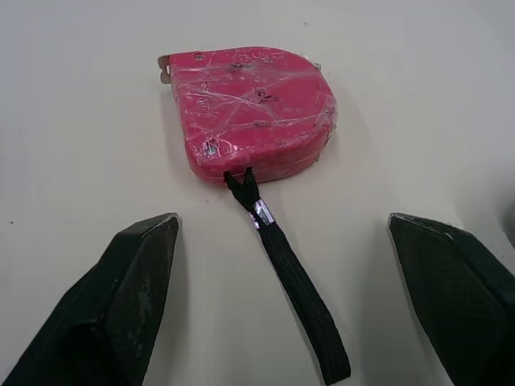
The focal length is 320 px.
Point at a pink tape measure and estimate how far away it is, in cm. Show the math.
Location: (249, 108)
Edges: (180, 121), (335, 107)
Size in pixels = √((335 - 180)² + (121 - 107)²) = 156 px
Physical size ≈ 5.3 cm
Distance = focal length · physical size / size in pixels = 320 · 5.3 / 156 = 10.9 cm
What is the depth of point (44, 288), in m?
0.09
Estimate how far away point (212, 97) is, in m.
0.11
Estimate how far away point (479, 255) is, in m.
0.07
